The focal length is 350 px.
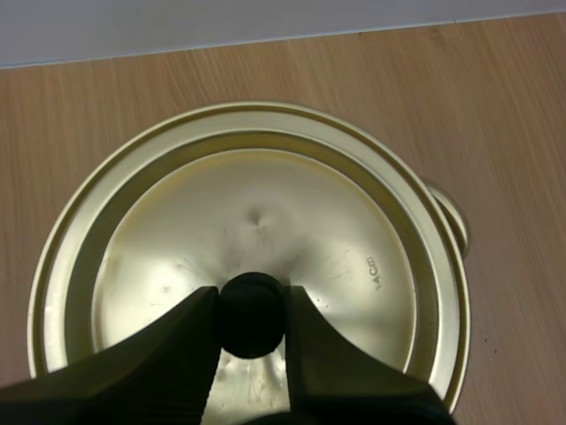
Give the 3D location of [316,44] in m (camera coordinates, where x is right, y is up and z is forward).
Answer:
(0.021, 0.132, 0.271)

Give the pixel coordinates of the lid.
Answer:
(340, 222)

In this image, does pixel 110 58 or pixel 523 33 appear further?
pixel 523 33

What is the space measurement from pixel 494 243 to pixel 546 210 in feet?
0.191

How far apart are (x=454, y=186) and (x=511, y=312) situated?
0.342ft

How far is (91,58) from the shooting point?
243mm

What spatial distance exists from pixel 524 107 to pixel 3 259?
40.7cm

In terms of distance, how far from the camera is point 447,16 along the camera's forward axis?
0.972ft

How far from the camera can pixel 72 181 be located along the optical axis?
22.7cm

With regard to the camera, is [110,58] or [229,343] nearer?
[229,343]

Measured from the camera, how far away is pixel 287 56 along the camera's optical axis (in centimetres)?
26.5

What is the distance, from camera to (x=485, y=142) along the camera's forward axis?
28.0 centimetres

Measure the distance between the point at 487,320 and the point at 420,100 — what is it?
0.582ft

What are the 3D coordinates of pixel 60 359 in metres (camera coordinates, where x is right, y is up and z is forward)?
(-0.089, -0.057, 0.132)

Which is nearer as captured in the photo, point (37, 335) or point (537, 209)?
point (37, 335)

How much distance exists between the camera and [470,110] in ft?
0.929

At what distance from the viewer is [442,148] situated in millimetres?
273

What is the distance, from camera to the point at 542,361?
254 millimetres
